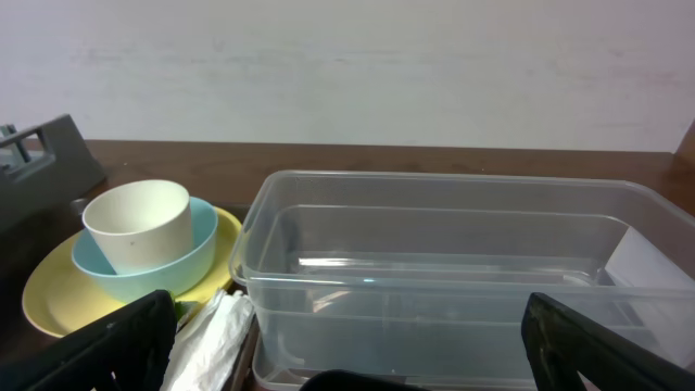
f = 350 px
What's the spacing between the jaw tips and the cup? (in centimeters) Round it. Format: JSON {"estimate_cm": 28}
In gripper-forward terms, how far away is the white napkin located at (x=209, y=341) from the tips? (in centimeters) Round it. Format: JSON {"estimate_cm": 11}
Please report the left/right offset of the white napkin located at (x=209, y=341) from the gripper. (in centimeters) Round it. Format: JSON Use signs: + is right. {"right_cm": -10}
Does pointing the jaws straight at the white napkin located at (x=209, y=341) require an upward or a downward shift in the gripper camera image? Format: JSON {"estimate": "down"}
